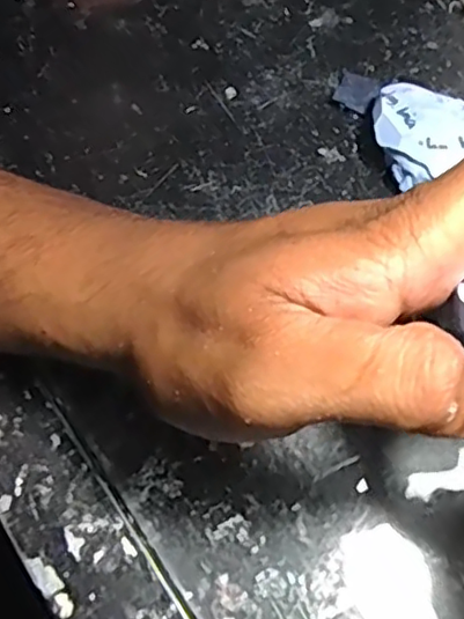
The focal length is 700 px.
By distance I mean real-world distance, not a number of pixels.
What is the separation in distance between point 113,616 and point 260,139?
0.18m

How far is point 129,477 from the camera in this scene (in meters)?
0.24

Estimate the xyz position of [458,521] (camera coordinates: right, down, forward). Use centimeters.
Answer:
(7.4, 6.8, 23.4)

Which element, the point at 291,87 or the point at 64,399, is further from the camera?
the point at 291,87

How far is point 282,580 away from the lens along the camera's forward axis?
0.23 meters

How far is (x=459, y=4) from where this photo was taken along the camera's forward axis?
320 mm

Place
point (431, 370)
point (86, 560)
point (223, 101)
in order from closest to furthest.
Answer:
point (431, 370) < point (86, 560) < point (223, 101)

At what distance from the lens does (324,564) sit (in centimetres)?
23.1

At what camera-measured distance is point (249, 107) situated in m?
0.30

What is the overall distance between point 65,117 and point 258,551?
19.1 centimetres

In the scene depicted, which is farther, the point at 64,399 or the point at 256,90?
the point at 256,90

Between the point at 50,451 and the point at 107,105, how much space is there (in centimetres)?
14.6

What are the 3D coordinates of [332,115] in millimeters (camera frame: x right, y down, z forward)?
(44, -85, 297)

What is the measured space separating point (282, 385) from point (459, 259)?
5.0 centimetres

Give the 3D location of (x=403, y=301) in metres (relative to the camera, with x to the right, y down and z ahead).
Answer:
(0.039, -0.002, 0.158)

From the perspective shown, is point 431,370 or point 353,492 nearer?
point 431,370

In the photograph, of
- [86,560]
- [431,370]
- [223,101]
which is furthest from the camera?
[223,101]

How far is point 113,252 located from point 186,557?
10.2cm

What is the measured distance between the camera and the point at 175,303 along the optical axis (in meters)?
0.17

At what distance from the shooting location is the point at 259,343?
153 mm

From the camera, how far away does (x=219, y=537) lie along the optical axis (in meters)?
0.23

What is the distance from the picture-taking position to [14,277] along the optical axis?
0.20m

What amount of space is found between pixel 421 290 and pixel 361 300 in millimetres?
15
